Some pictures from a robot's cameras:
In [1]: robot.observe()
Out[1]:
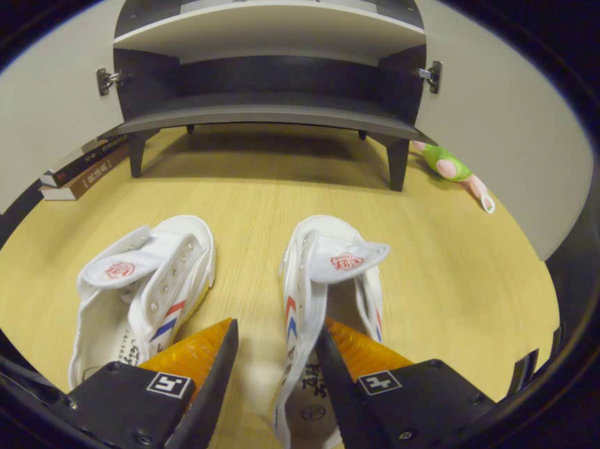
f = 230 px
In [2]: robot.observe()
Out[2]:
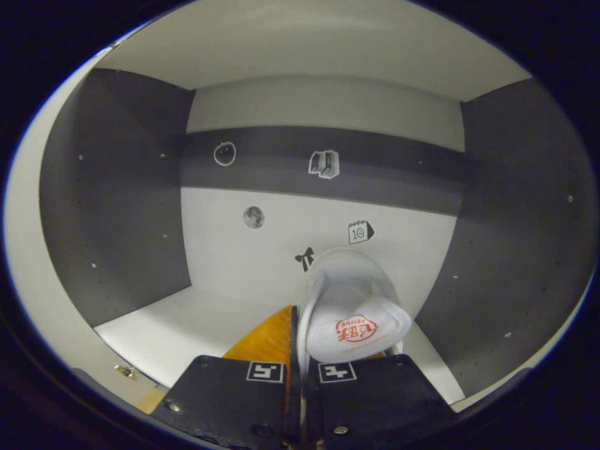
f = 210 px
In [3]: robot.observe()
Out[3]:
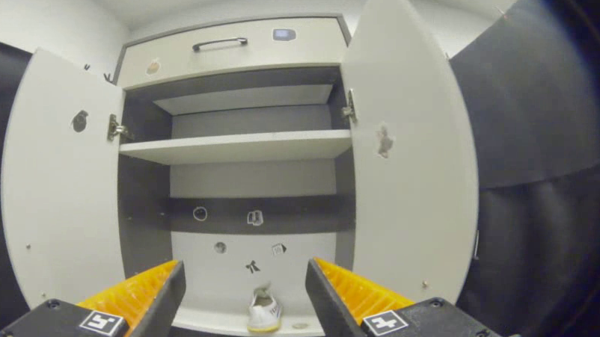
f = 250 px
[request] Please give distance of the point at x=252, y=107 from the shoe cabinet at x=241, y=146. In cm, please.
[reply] 27.8 cm.
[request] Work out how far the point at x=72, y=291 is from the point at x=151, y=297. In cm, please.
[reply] 35.2 cm.
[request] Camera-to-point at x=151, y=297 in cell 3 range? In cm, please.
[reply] 8.4 cm.
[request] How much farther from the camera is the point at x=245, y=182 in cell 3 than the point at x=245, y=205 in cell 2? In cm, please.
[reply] 34.1 cm.
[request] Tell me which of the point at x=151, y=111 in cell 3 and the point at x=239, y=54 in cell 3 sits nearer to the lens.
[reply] The point at x=239, y=54 in cell 3.
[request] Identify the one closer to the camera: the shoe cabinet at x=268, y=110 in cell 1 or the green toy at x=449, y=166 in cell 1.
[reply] The shoe cabinet.
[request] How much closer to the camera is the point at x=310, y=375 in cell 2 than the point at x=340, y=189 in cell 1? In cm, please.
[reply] 28.2 cm.
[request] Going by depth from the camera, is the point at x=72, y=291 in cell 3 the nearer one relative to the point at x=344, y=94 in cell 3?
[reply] Yes.
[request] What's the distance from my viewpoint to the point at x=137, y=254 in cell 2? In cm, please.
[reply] 23.7 cm.
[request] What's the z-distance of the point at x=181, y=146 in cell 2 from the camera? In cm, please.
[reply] 29.9 cm.
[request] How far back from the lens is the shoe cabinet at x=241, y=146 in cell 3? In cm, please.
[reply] 42.2 cm.
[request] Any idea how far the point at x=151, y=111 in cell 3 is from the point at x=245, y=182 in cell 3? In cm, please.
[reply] 34.3 cm.
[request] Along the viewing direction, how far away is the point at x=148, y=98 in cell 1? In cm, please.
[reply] 29.6 cm.
